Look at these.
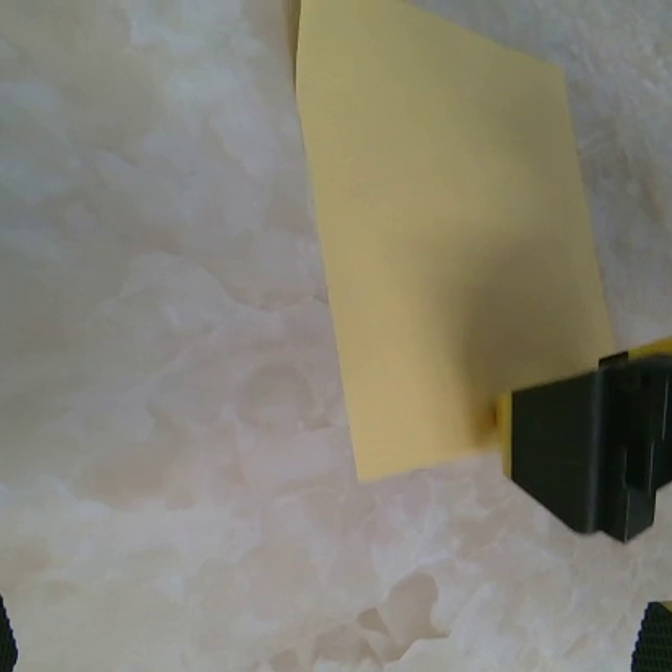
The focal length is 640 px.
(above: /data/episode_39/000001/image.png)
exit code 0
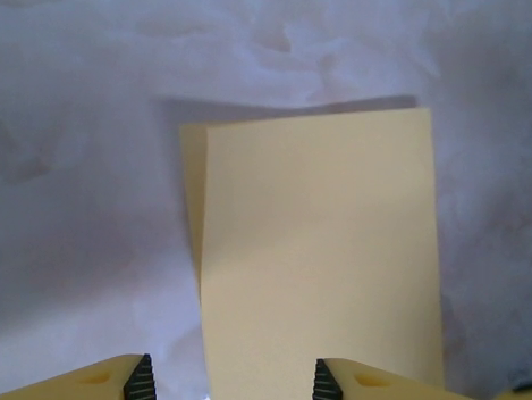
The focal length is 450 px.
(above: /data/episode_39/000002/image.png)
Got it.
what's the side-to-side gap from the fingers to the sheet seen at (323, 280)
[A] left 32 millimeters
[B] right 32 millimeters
B
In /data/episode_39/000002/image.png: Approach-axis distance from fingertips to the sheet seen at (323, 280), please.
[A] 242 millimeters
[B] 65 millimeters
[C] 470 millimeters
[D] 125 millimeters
B
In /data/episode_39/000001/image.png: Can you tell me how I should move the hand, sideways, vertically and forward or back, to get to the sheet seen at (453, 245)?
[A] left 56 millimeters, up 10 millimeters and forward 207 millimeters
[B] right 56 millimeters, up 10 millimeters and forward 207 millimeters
B
